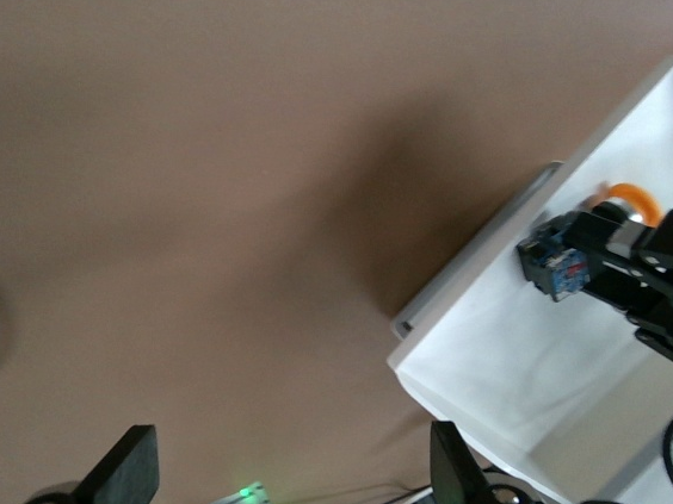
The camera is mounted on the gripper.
The distance between the lens and the spot at (x=371, y=431) is 68.0 centimeters.
Between the spot at (x=67, y=493) and the spot at (x=492, y=253), the one that comes first in depth is the spot at (x=67, y=493).
The depth at the spot at (x=444, y=174) is 50.7 centimeters.
The distance between the lens and the spot at (x=12, y=489) is 47.2 centimeters.
The photo places the spot at (x=370, y=261) at a depth of 52.3 centimeters.
